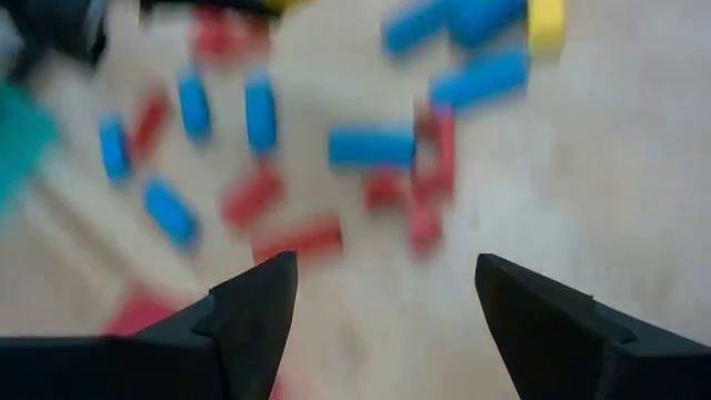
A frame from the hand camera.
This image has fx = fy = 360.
Operator: Approaching the yellow block @ (539, 31) to sweep it over to the blue block @ (260, 107): come at it from the right or left, in camera terms?
Robot: Right.
Operator: If the aim is to nudge the yellow block @ (539, 31) so it ends up nearer the blue block @ (260, 107), should the gripper contact the yellow block @ (539, 31) on its left or right side from the camera's perspective?
Robot: Right.
